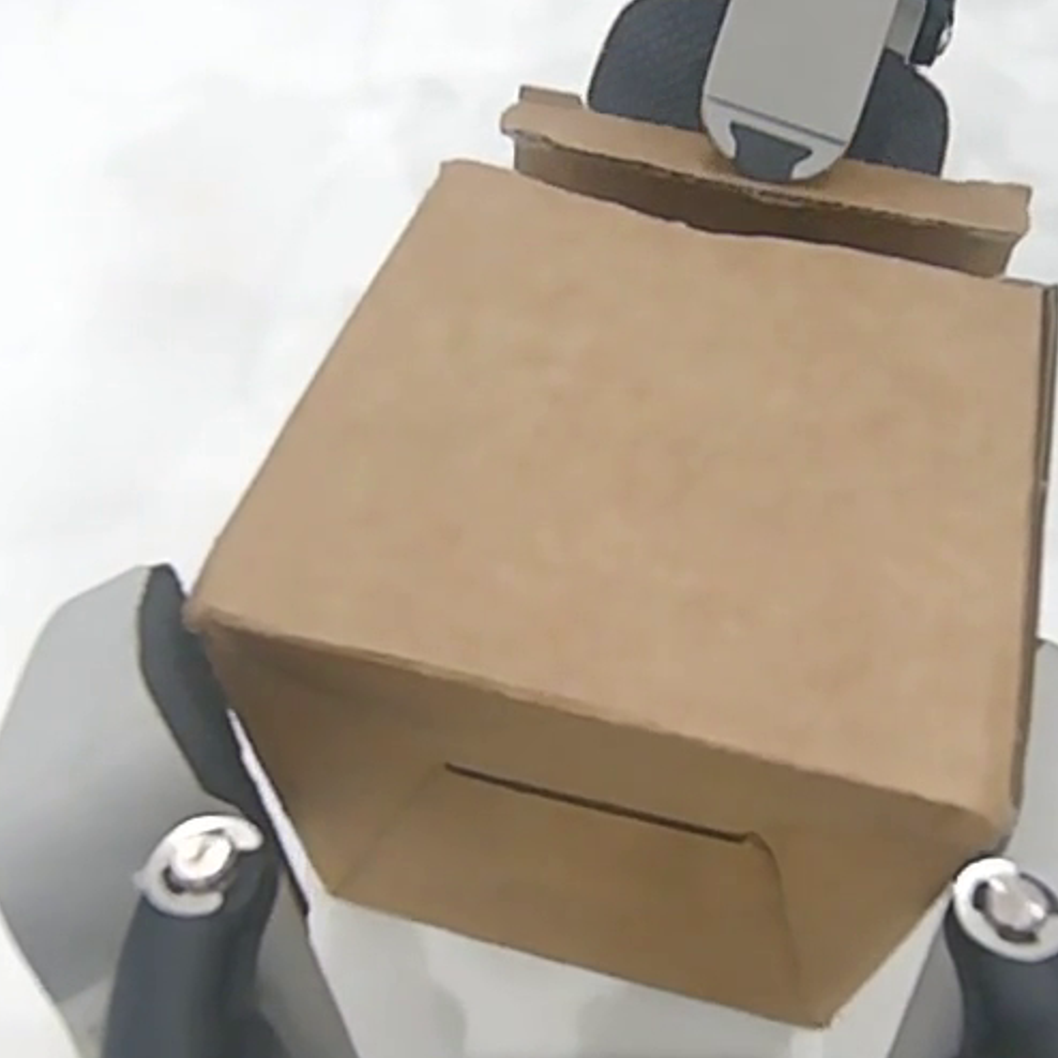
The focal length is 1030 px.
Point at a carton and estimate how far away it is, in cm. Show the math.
Location: (641, 523)
Edges: (235, 505), (1028, 679)
Apparent size = √((1028 − 235)² + (679 − 505)²) = 812 px
True size ≈ 7.8 cm
Depth = focal length × true size ÷ apparent size = 1030 × 7.8 ÷ 812 = 9.9 cm
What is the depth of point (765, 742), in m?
0.090
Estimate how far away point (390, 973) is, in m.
0.158
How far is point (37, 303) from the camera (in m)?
0.236
